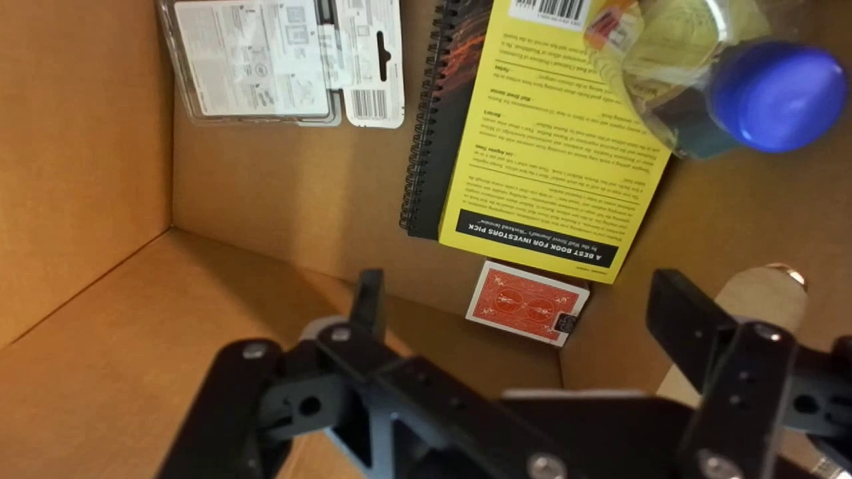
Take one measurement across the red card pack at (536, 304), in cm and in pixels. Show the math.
Physical size ≈ 9.3 cm
Opposite edges: (475, 285), (578, 317)
Size in pixels = √((578 − 475)² + (317 − 285)²) = 108 px
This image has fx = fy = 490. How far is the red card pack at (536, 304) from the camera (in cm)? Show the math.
Distance from the camera = focal length × physical size / size in pixels = 490 × 9.3 / 108 = 42.2 cm
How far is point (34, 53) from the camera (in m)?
0.267
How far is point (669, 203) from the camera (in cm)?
32.7
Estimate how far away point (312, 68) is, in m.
0.351
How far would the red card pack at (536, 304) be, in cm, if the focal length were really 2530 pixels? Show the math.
Distance from the camera = focal length × physical size / size in pixels = 2530 × 9.3 / 108 = 217.9 cm
